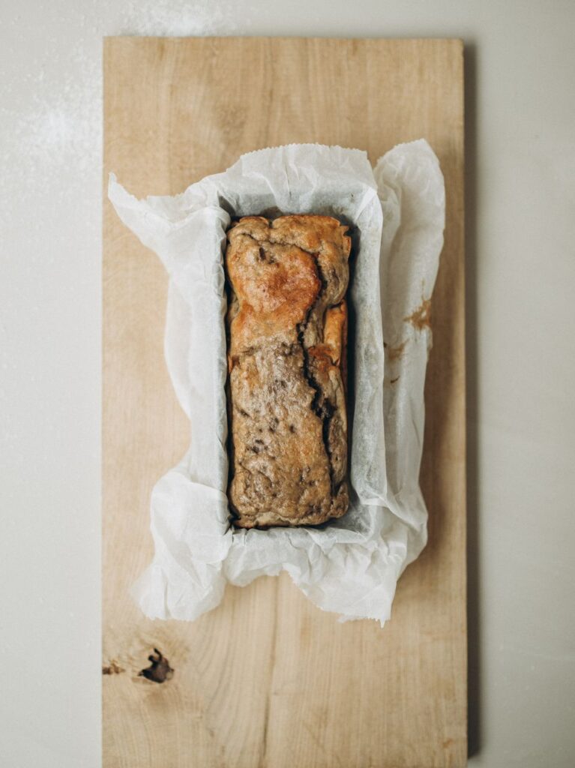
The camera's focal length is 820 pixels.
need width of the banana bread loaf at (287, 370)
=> Close to 8.6 cm.
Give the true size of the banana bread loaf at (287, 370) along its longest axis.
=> It comes to about 23.0 cm.
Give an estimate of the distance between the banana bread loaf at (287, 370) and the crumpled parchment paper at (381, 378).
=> Just about 8.0 cm.
